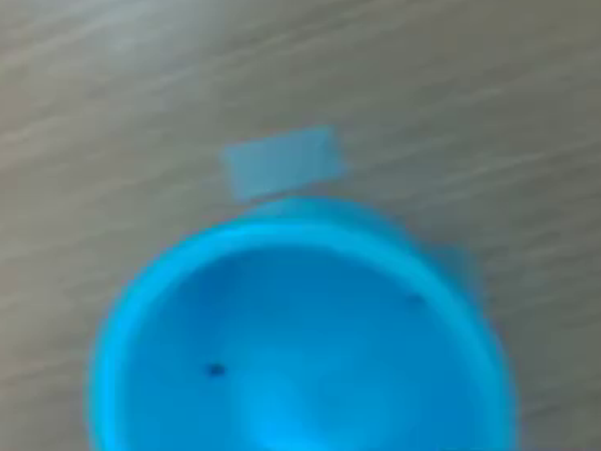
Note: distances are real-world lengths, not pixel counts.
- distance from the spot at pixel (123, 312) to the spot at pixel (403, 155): 10.3 centimeters
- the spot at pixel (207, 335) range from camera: 29.8 centimeters
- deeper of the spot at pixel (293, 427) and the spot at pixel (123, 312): The spot at pixel (293, 427)
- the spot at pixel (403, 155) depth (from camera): 29.1 centimeters
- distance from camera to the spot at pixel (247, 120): 29.3 centimeters
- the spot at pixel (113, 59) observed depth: 29.2 centimeters
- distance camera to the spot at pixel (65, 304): 31.0 centimeters
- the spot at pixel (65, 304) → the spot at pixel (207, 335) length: 4.7 centimeters
